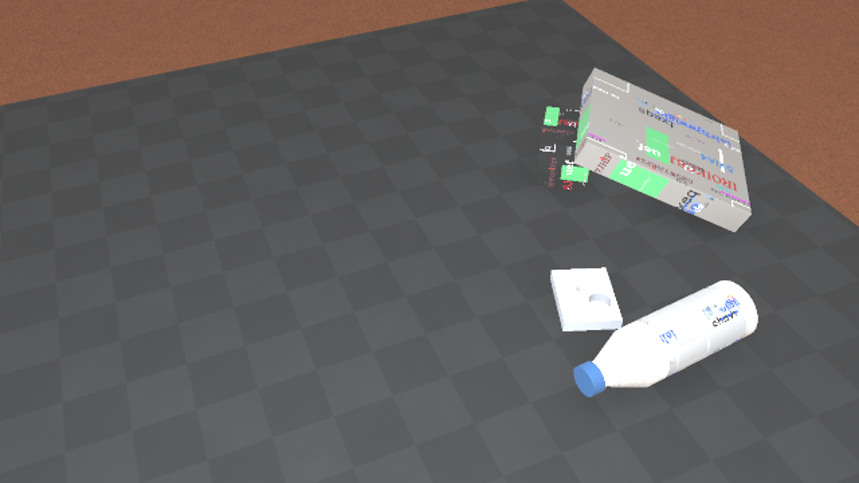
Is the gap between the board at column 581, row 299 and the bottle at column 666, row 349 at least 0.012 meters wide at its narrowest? Yes.
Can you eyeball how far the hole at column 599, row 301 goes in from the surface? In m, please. 0.011
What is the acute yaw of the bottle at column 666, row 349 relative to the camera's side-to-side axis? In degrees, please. 29
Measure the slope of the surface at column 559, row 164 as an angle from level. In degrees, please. 90
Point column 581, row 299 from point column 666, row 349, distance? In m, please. 0.120
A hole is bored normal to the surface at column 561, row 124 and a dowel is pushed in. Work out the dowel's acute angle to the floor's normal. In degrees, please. 0
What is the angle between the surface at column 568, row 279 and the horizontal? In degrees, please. 0
